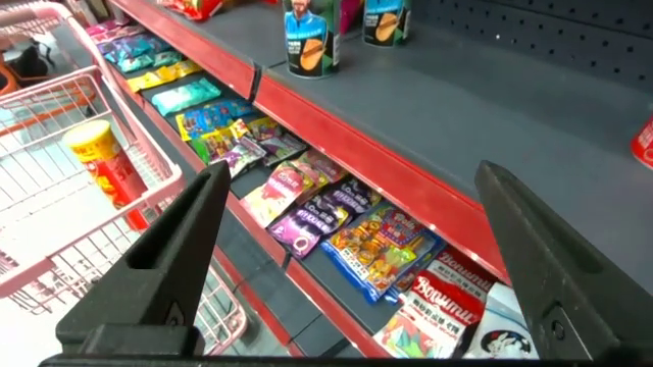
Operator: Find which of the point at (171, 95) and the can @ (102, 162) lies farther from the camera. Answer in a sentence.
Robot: I think the point at (171, 95).
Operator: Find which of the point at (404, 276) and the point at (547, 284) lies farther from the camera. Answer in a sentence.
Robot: I think the point at (404, 276).
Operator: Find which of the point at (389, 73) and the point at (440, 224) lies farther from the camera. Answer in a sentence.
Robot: I think the point at (389, 73).
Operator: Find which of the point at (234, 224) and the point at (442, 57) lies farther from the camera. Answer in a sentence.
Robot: I think the point at (234, 224).
